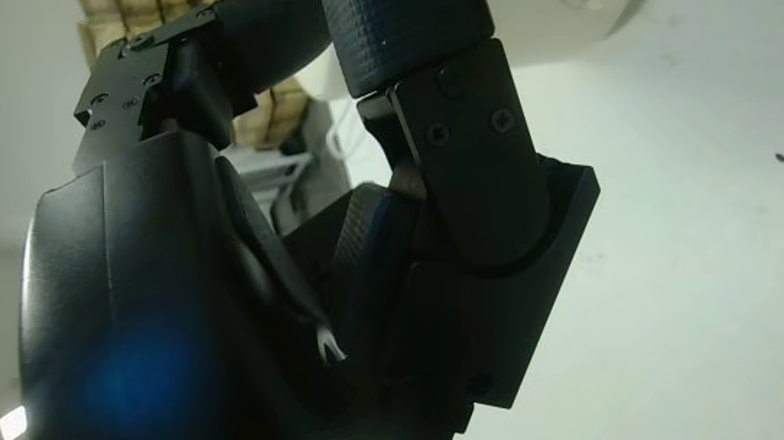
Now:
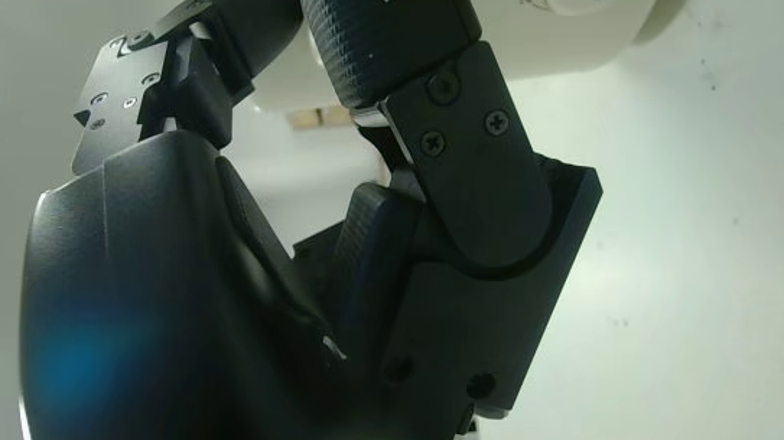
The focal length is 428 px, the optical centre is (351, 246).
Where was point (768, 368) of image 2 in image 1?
[740, 255]
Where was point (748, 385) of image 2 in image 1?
[726, 274]
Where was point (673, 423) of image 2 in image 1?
[665, 328]
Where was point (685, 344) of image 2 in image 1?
[665, 263]
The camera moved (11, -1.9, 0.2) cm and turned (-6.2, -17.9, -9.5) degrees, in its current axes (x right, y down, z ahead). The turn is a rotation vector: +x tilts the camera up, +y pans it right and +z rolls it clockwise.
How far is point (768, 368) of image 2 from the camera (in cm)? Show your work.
Same point in image 1: (740, 255)
Lens distortion: too large to triangulate
Depth by eye ≈ 14.4 cm
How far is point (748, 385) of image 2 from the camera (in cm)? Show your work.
Same point in image 1: (726, 274)
Lens distortion: small
Without the rotation = (726, 274) rotated by (6.2, 17.9, 9.5) degrees = (1045, 333)
Shift in x = 1045 - 748 = 297 px
Pixels from centre = 1045 - 351 = 694 px
Depth = (focal length × move right - pixels from centre × move ahead) / shift = (428 × 11 - 694 × 0.2) / 297 = (4708 - 138.8) / 297 = 4569.2 / 297 = 15.4 cm
